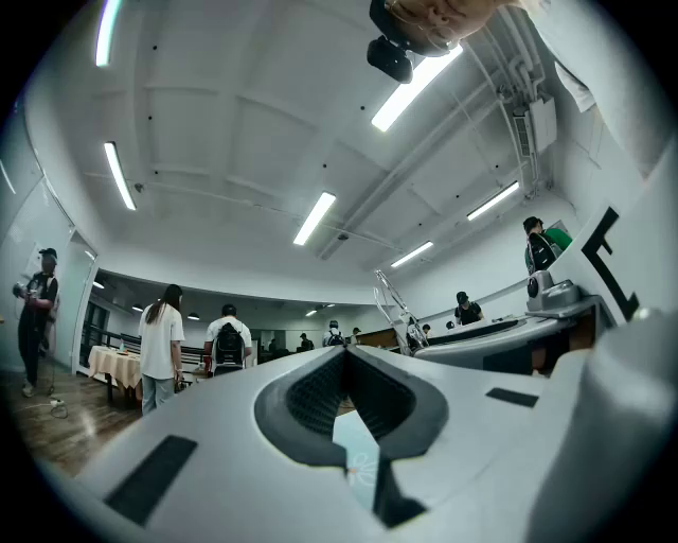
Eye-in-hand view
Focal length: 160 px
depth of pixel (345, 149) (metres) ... 2.12
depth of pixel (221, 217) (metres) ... 2.89
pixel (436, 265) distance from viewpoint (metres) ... 4.37
